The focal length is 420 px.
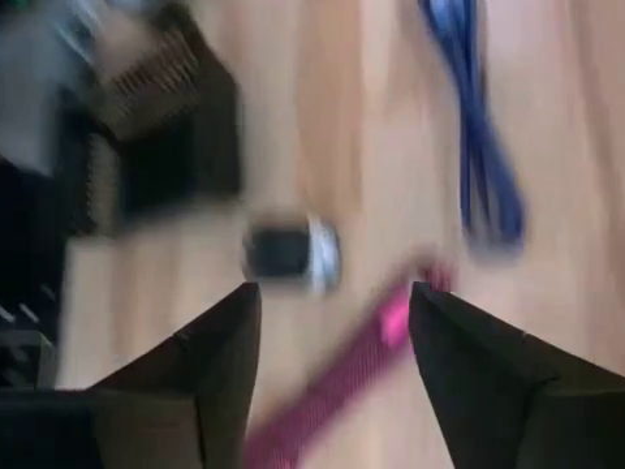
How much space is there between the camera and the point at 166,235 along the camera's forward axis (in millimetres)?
292

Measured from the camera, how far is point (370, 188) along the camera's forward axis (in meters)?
0.213

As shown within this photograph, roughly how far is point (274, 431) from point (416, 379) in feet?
0.265

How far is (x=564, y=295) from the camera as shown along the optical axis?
161 millimetres

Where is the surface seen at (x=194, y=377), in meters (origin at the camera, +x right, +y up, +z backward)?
(-0.017, -0.021, -0.061)

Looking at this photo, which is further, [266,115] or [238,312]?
[266,115]

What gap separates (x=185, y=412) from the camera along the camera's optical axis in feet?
0.174

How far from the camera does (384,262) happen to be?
202mm

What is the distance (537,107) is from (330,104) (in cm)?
10.4

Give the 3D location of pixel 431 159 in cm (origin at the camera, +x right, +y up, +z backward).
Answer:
(5.5, 3.5, -19.9)

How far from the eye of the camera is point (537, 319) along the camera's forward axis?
0.540 ft

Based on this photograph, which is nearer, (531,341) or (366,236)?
(531,341)

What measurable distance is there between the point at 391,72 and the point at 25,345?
344 mm

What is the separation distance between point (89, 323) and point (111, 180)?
0.369ft

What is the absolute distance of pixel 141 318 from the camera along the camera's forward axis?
0.291 meters

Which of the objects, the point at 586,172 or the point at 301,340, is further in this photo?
the point at 301,340

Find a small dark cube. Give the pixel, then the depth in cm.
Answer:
(287,250), 18.6 cm

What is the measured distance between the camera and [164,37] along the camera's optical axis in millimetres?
319
